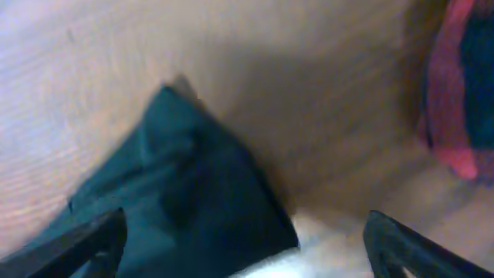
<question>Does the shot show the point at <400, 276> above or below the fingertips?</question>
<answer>In the shot, the point at <400, 276> is below the fingertips.</answer>
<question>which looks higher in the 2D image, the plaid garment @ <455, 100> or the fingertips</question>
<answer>The plaid garment @ <455, 100> is higher in the 2D image.</answer>
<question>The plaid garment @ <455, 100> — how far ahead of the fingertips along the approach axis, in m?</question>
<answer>About 0.021 metres.</answer>
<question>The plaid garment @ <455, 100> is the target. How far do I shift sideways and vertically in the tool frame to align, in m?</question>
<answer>Go 0.081 metres right and 0.044 metres up.</answer>
